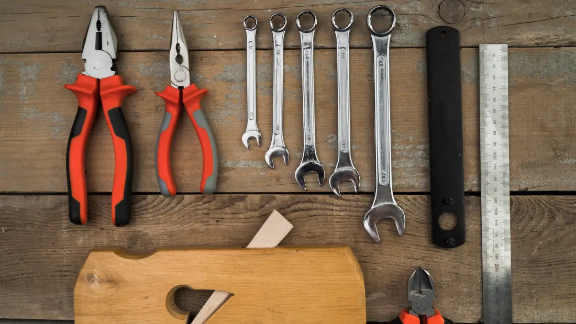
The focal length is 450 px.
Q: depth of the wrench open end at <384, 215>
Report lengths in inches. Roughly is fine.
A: 16 in.
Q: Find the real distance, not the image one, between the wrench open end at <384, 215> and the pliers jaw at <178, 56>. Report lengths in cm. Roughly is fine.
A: 24 cm.
